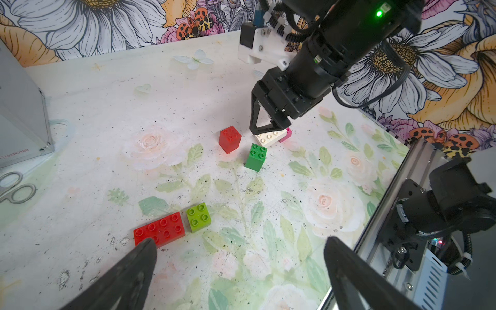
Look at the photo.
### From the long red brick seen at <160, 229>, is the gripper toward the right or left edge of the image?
Right

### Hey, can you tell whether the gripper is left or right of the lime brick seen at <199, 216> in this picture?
Right

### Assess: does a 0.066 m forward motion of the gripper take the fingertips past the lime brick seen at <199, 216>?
No

